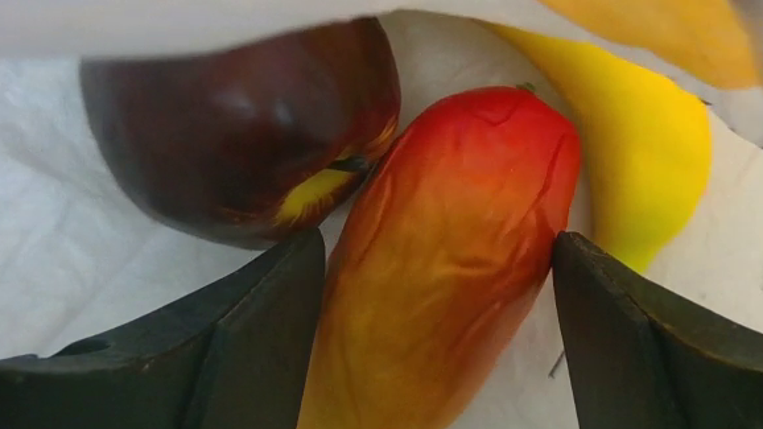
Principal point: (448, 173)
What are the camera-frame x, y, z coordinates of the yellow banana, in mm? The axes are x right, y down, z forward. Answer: 51, -6, 158
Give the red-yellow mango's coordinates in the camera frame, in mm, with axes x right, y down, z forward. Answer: -6, 38, 135
